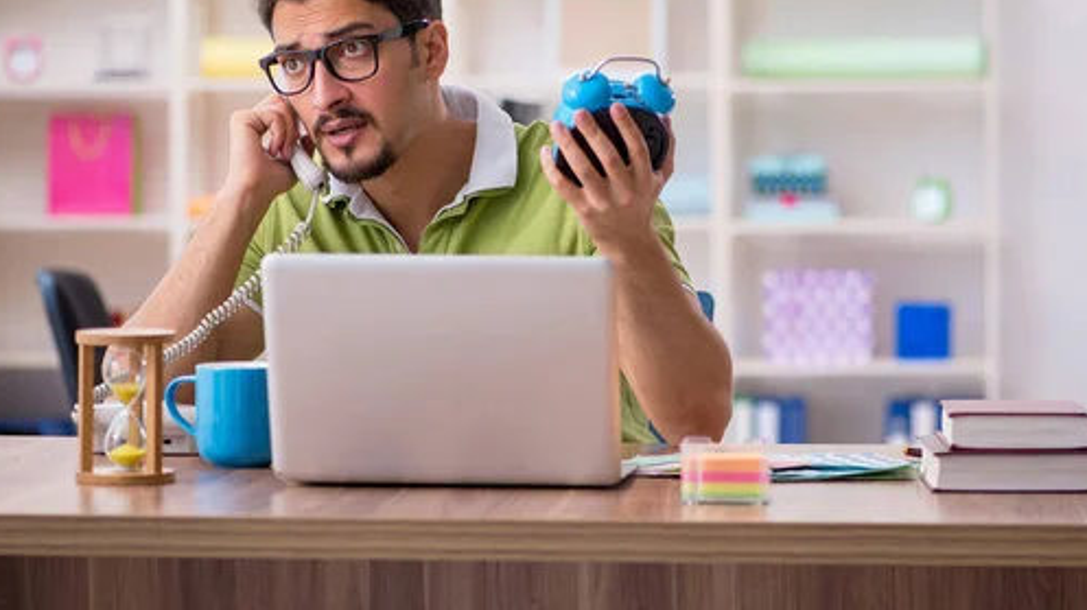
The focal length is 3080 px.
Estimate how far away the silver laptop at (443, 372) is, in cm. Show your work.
Edges: (266, 369), (617, 369)
Real size ≈ 37.5 cm
Size in the image = 617 − 266 = 351 px
Depth = focal length × real size ÷ size in the image = 3080 × 37.5 ÷ 351 = 329.1 cm
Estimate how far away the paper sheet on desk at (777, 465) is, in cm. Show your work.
Edges: (622, 467), (918, 467)
Real size ≈ 33.3 cm
Size in the image = 918 − 622 = 296 px
Depth = focal length × real size ÷ size in the image = 3080 × 33.3 ÷ 296 = 346.5 cm
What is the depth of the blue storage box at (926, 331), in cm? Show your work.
Edges: (923, 301), (923, 360)
Real size ≈ 15.1 cm
Size in the image = 360 − 301 = 59 px
Depth = focal length × real size ÷ size in the image = 3080 × 15.1 ÷ 59 = 788.3 cm
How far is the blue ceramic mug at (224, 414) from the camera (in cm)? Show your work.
Edges: (165, 407), (269, 407)
Real size ≈ 11.8 cm
Size in the image = 269 − 165 = 104 px
Depth = focal length × real size ÷ size in the image = 3080 × 11.8 ÷ 104 = 349.5 cm
